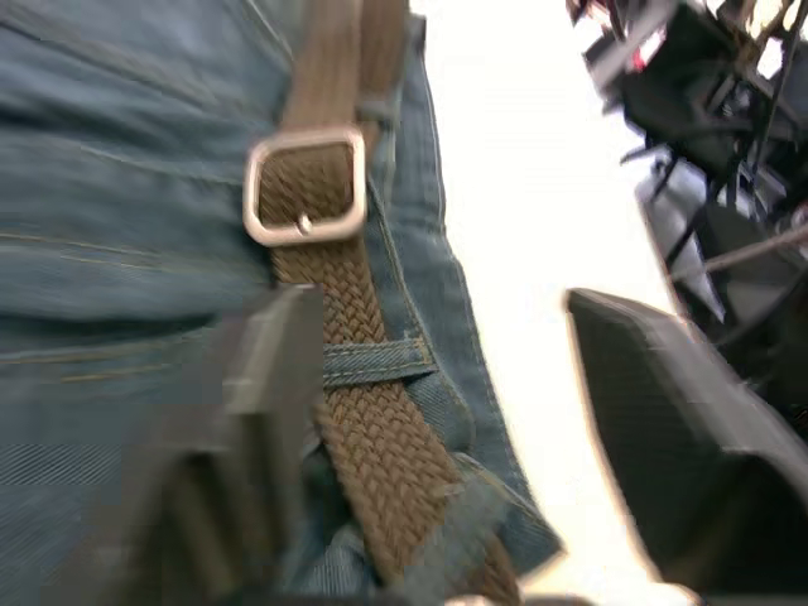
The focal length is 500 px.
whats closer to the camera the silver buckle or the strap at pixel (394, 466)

the strap

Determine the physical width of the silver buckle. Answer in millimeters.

38 mm

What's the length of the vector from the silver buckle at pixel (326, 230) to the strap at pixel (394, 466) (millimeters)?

73 mm

